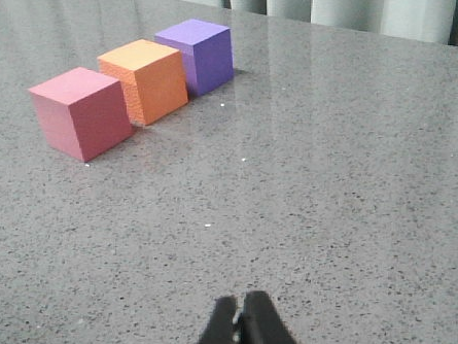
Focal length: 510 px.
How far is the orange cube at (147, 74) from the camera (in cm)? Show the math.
Actual size ≈ 8.2 cm
Opposite edges: (130, 43), (169, 112)
Size in the image = √((169 − 130)² + (112 − 43)²) = 79 px
Depth = focal length × actual size / size in the image = 510 × 8.2 / 79 = 52.9 cm
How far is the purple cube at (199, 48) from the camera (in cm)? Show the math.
Actual size ≈ 8.1 cm
Opposite edges: (185, 21), (218, 85)
Size in the image = √((218 − 185)² + (85 − 21)²) = 72 px
Depth = focal length × actual size / size in the image = 510 × 8.1 / 72 = 57.4 cm
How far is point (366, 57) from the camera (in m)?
0.620
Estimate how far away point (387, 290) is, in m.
0.325
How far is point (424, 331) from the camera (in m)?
0.299
